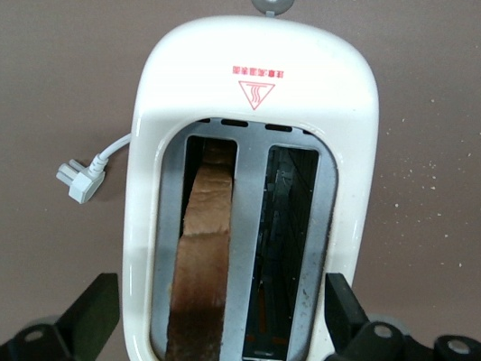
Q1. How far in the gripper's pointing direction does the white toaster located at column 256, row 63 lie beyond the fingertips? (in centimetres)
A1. 0.8 centimetres.

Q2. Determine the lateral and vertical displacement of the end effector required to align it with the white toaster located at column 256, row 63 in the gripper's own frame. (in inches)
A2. Right by 0.6 inches, up by 4.0 inches.

